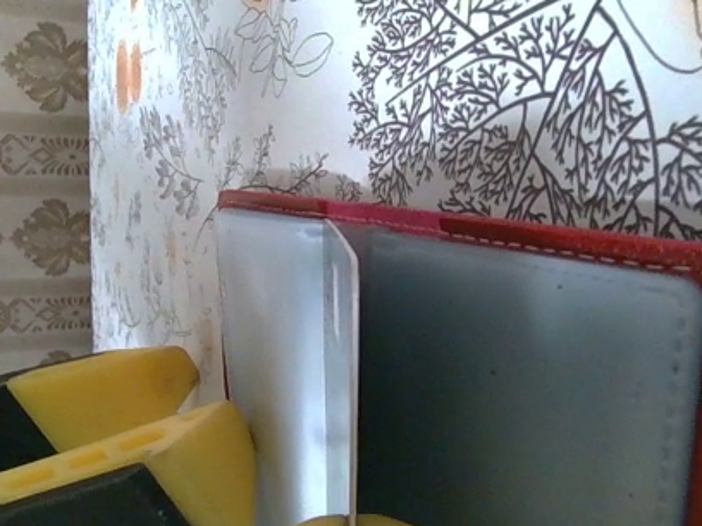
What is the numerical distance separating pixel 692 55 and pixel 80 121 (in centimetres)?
56.8

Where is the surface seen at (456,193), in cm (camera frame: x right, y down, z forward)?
(1.6, -1.1, 10.4)

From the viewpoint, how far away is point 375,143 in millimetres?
125

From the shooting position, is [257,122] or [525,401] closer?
[525,401]

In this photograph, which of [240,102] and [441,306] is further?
[240,102]

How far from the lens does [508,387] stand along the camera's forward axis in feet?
0.26

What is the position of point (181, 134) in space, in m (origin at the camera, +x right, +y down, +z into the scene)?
(-0.064, -0.048, 0.254)

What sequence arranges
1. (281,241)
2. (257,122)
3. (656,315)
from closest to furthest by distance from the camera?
(656,315) < (281,241) < (257,122)

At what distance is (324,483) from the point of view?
122 mm

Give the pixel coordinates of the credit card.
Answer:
(339,380)

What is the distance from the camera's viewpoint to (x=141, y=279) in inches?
13.24

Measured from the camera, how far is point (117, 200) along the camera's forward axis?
0.40 metres

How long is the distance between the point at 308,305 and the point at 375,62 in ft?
0.15

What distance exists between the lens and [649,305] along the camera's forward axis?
63 millimetres

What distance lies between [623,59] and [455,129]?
31 mm

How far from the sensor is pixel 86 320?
616 mm

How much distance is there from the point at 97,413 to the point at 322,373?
137 mm

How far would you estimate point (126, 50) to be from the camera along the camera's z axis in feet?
1.15
